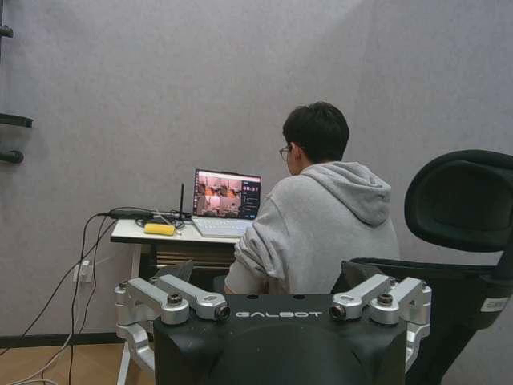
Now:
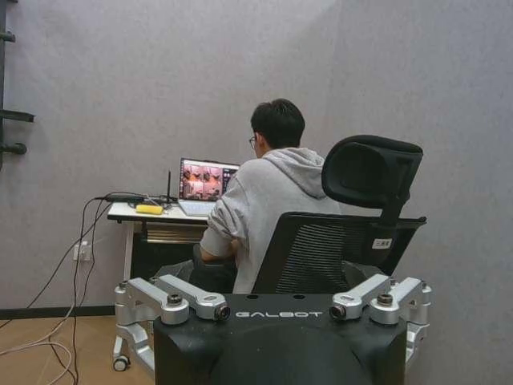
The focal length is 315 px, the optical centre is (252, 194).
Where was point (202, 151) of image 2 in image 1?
[218, 160]
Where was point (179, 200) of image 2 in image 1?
[193, 217]
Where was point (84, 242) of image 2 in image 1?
[85, 262]
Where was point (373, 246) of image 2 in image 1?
[483, 308]
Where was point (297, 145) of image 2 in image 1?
[341, 158]
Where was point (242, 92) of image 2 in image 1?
[263, 96]
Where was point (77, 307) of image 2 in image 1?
[76, 334]
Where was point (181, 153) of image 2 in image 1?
[195, 163]
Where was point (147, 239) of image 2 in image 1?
[156, 264]
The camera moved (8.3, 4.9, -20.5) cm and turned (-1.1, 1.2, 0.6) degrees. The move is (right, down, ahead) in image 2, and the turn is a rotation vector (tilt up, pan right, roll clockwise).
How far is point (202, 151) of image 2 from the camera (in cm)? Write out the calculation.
In image 1: (218, 160)
Lens distortion: small
Corrected for the turn = (218, 160) rotated by (1.1, -1.2, -0.6) degrees = (211, 154)
Parallax in x = 211 - 202 = 9 px, too small to triangulate
Depth ≈ 192.1 cm
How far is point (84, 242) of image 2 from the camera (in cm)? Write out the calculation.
In image 1: (85, 262)
Lens distortion: small
Corrected for the turn = (85, 262) rotated by (1.1, -1.2, -0.6) degrees = (78, 258)
Parallax in y = 258 - 242 = 16 px
Pixels from centre = 258 - 194 = 64 px
Depth = (focal length × move down - pixels from centre × move ahead) / parallax = (315 × 4.9 - 64 × (-20.5)) / 16 = (1543.5 - (-1312)) / 16 = 2855.5 / 16 = 178.5 cm
